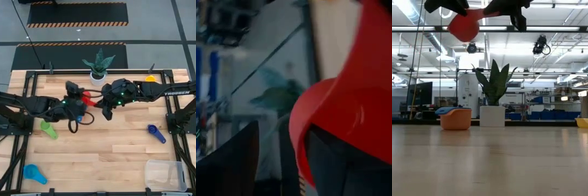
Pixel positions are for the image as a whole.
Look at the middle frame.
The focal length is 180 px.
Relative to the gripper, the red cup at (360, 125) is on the right.
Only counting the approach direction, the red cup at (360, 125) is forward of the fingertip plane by 2.8 centimeters.
